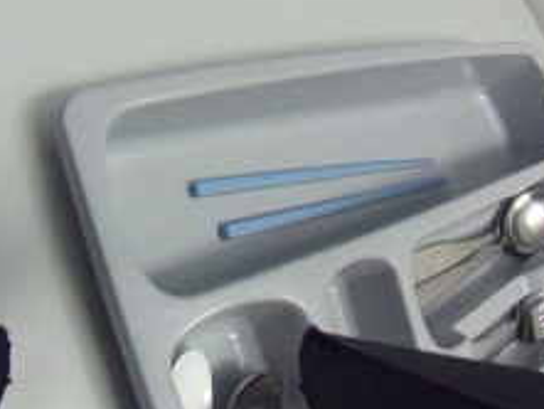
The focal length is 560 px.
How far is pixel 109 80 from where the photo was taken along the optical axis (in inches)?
9.24

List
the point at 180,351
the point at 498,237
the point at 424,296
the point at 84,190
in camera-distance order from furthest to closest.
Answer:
1. the point at 498,237
2. the point at 424,296
3. the point at 180,351
4. the point at 84,190

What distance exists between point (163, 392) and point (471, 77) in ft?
0.987

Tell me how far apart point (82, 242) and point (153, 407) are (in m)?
0.072

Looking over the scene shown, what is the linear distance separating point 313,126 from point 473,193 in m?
0.092

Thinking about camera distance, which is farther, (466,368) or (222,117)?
(222,117)

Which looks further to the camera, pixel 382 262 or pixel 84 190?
pixel 382 262

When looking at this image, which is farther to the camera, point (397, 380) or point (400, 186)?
point (400, 186)

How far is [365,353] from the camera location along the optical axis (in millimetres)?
89

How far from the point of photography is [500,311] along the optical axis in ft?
1.040

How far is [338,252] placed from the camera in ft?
0.738

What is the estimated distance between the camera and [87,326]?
20.0 centimetres

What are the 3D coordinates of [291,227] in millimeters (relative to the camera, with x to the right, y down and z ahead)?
(9, 11, 267)

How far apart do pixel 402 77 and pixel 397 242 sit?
10.9 centimetres

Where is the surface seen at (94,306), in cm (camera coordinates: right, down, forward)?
(-6.7, 3.9, 20.4)

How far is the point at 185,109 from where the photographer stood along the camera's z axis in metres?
0.221

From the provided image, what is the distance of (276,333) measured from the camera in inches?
8.74

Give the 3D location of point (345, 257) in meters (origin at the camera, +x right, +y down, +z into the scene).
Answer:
(0.030, 0.021, 0.226)

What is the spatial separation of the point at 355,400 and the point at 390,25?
331 millimetres

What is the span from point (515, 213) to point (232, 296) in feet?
0.842

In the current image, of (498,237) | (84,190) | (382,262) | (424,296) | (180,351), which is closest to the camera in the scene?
(84,190)

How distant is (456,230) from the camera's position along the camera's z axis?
13.44 inches

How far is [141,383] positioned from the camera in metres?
0.175
